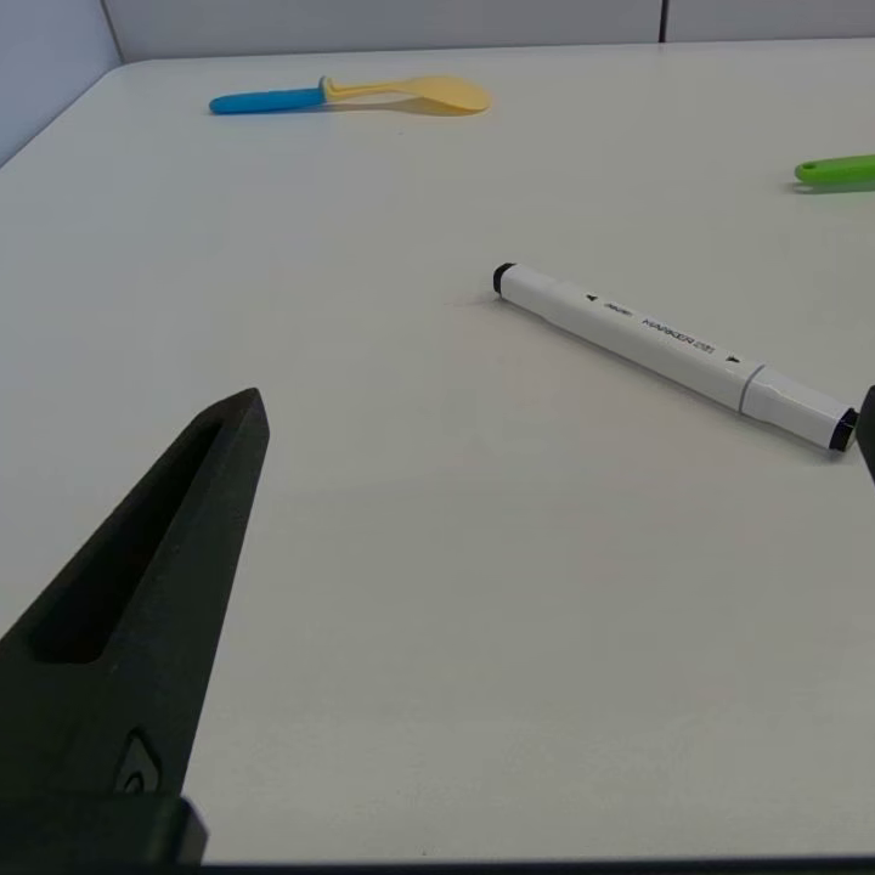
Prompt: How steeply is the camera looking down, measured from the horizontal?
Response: 41°

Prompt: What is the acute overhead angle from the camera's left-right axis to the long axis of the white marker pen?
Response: 46°

